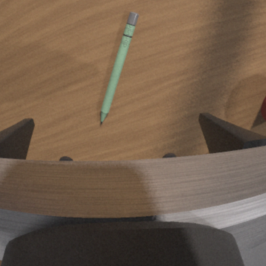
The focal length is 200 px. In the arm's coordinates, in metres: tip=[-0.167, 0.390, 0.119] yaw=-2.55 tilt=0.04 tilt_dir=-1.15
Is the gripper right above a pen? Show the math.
Pen: pixel (118, 63)
Going straight down, the gripper lands at: (114, 78)
Offset right in the picture ≈ 0.004 m
Offset up in the picture ≈ 0.014 m
Picture right, in the arm's axes = (cos(yaw), sin(yaw)) = (cos(-2.55), sin(-2.55)) = (-0.830, -0.558)
Picture up, in the arm's axes = (-sin(yaw), cos(yaw)) = (0.558, -0.830)
Move = offset right × picture right + offset up × picture up = 0.004 × (-0.830, -0.558) + 0.014 × (0.558, -0.830) = (0.004, -0.014) m
Goal = tip + move = (-0.167, 0.390) + (0.004, -0.014) = (-0.163, 0.376) m
Length of the move = √(0.004² + (-0.014)²) = 0.015 m
Lined up (within 0.02 m)? 0.015 < 0.02, so yes
